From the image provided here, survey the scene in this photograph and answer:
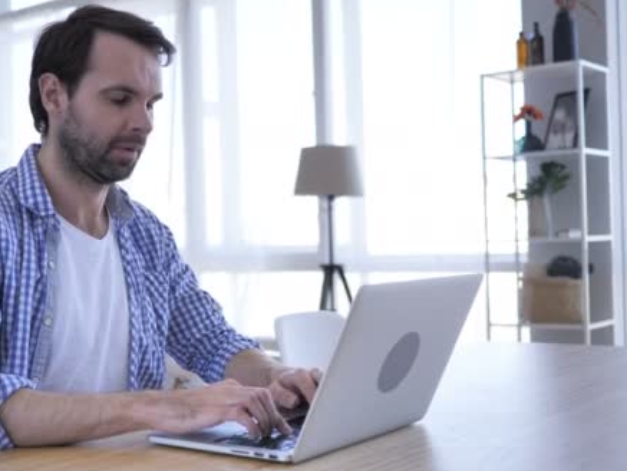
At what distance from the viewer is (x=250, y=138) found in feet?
18.7

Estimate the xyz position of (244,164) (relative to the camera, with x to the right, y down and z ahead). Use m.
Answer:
(-0.41, -0.42, 5.74)

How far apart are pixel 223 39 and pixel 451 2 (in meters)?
1.55

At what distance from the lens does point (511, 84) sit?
15.1 feet

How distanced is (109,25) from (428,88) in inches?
136

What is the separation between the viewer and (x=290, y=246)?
18.4ft

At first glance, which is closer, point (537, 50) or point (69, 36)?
point (69, 36)

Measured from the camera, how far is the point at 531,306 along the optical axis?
4.21 meters

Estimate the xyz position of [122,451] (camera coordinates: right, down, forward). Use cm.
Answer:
(-24, 28, 122)

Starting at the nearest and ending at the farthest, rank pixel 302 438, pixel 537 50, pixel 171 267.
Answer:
pixel 302 438, pixel 171 267, pixel 537 50

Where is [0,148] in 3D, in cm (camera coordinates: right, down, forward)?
(-240, -67, 729)

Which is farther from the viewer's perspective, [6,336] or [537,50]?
[537,50]

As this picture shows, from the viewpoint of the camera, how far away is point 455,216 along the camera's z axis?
16.2 ft

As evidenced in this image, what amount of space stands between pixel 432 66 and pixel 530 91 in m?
0.61

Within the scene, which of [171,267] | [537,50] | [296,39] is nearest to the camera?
[171,267]

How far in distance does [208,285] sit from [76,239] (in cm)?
427

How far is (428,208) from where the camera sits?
16.4ft

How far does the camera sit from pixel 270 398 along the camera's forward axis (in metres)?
1.24

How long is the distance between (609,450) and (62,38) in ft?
3.68

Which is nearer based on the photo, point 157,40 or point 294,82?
point 157,40

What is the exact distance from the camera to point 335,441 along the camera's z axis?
3.94 ft

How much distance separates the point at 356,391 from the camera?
1.20 m

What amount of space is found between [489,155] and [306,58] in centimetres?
144
